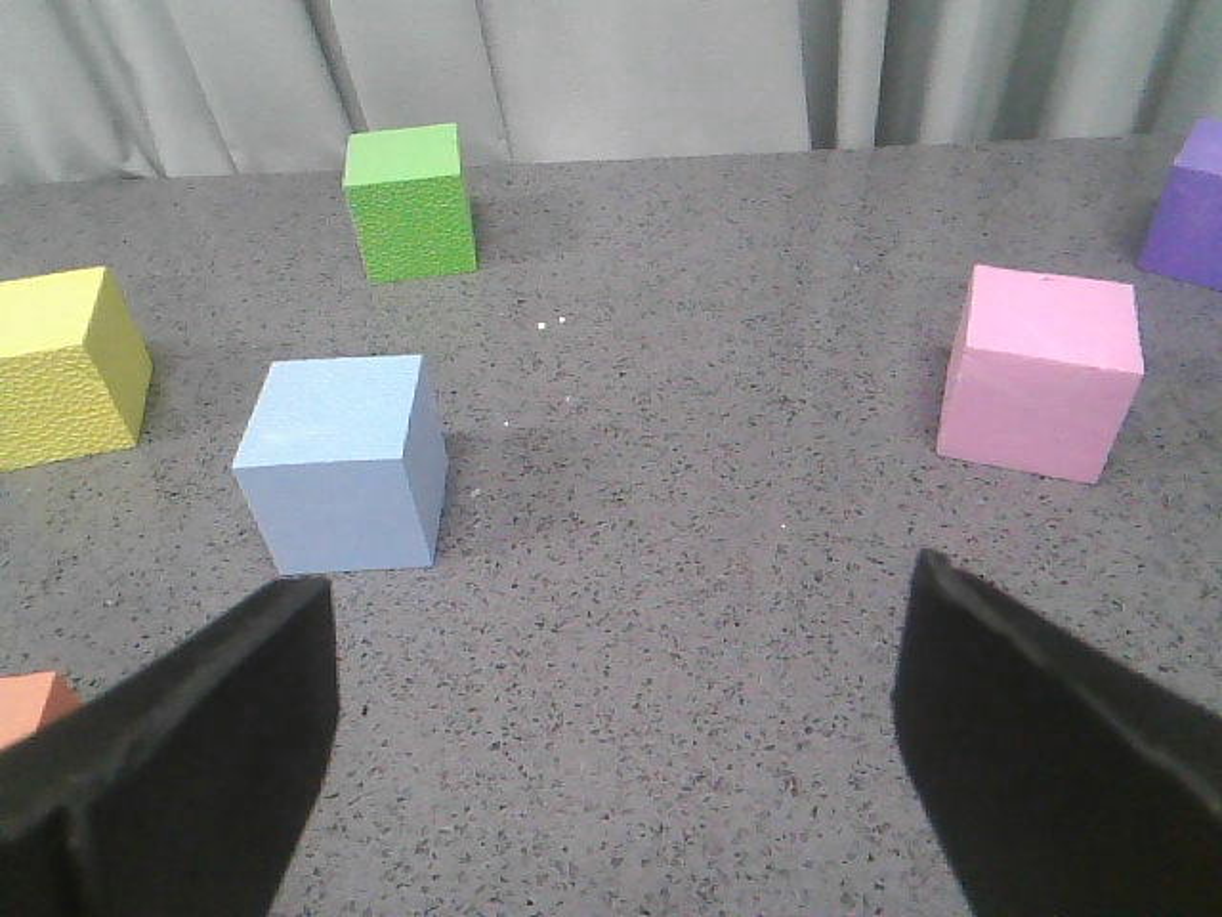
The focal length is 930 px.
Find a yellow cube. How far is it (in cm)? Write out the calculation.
Position in the image: (73, 354)
Edge pixels: (76, 270), (76, 455)
Size in the image = 455 - 270 = 185 px
Physical size ≈ 8.5 cm
Depth = focal length · physical size / size in the image = 930 · 8.5 / 185 = 42.7 cm
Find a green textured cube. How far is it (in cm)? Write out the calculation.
Position in the image: (405, 186)
Edge pixels: (398, 130), (417, 276)
Size in the image = √((417 - 398)² + (276 - 130)²) = 147 px
Physical size ≈ 8.1 cm
Depth = focal length · physical size / size in the image = 930 · 8.1 / 147 = 51.2 cm
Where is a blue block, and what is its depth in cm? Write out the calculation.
Position in the image: (340, 453)
Edge pixels: (334, 360), (344, 570)
Size in the image = √((344 - 334)² + (570 - 360)²) = 210 px
Physical size ≈ 8.2 cm
Depth = focal length · physical size / size in the image = 930 · 8.2 / 210 = 36.3 cm
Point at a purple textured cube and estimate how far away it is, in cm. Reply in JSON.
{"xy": [1186, 230], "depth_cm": 47.2}
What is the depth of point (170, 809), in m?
0.073
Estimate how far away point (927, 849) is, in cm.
28.2
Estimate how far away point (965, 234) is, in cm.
53.3
